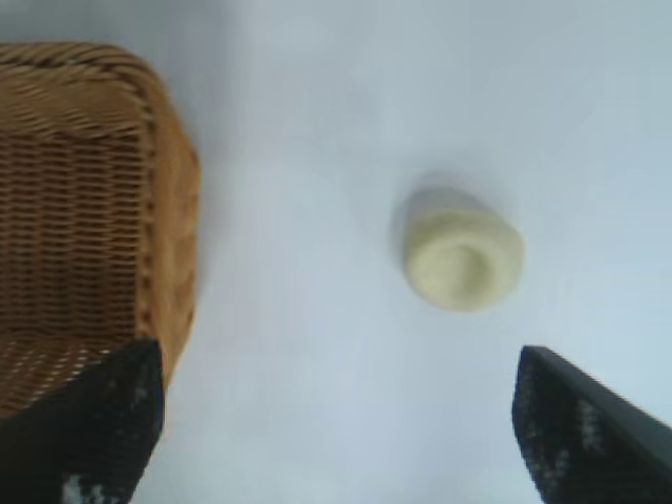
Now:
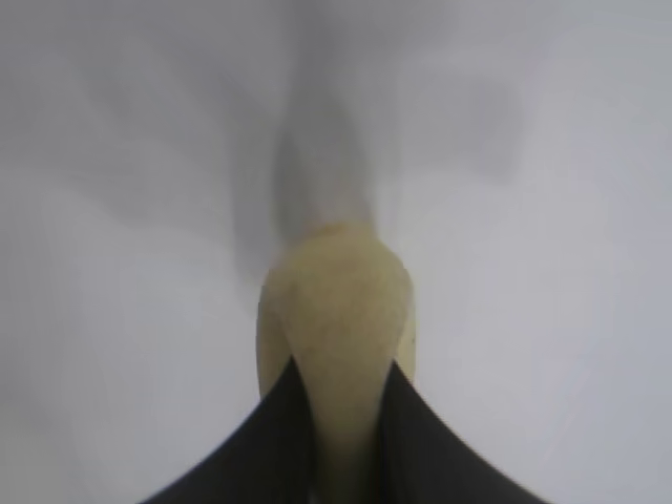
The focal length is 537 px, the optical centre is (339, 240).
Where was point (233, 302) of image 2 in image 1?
[395, 272]
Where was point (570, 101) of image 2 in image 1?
[601, 157]
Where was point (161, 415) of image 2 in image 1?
[335, 353]
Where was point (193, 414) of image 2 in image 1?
[357, 353]
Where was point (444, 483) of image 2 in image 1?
on the gripper
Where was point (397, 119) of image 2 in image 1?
[503, 163]
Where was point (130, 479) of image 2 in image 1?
[305, 404]
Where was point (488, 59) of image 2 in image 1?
[555, 133]
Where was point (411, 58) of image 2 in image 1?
[512, 131]
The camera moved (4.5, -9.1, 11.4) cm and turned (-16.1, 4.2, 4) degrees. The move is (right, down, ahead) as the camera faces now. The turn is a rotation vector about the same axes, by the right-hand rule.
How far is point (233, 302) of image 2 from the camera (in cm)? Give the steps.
In image 1: (395, 272)
Lens distortion: small
Without the rotation = (395, 272) rotated by (16.1, -4.2, -4) degrees = (353, 117)
Parallax in y = 117 - 302 = -185 px
Pixels from centre = 117 - 240 = -123 px
Depth = (focal length · move down - pixels from centre · move ahead) / parallax = (537 · (-9.1) - (-123) · 11.4) / (-185) = (-4886.7 - (-1402.2)) / (-185) = -3484.5 / (-185) = 18.8 cm
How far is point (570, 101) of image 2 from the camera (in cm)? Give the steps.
In image 1: (601, 157)
Lens distortion: small
Without the rotation = (601, 157) rotated by (16.1, -4.2, -4) degrees = (563, -22)
Parallax in y = -22 - 101 = -123 px
Pixels from centre = -22 - 240 = -262 px
Depth = (focal length · move down - pixels from centre · move ahead) / parallax = (537 · (-9.1) - (-262) · 11.4) / (-123) = (-4886.7 - (-2986.8)) / (-123) = -1899.9 / (-123) = 15.4 cm
